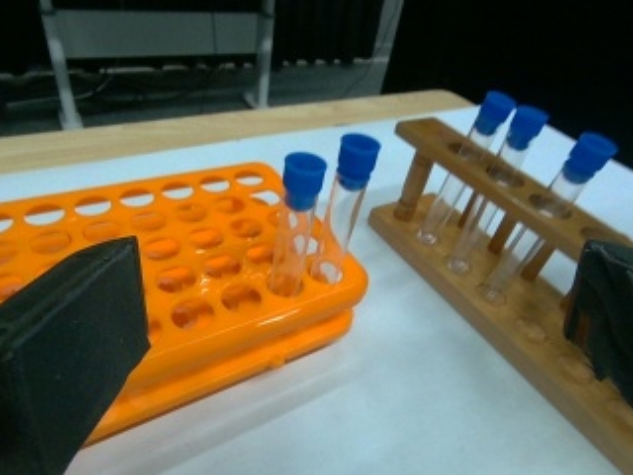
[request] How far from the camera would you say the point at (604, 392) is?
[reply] about 225 millimeters
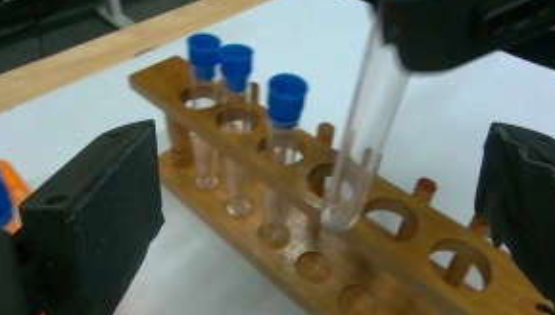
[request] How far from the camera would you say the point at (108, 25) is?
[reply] about 1752 millimeters
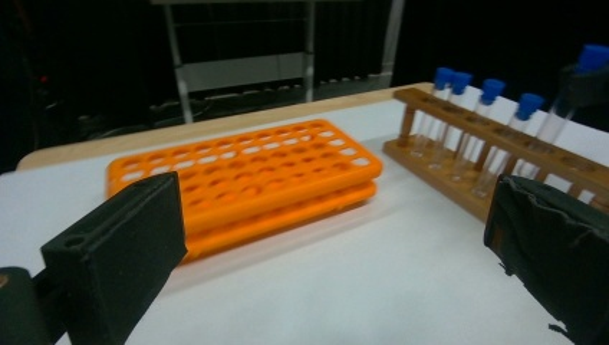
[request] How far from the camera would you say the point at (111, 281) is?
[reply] about 61 millimeters
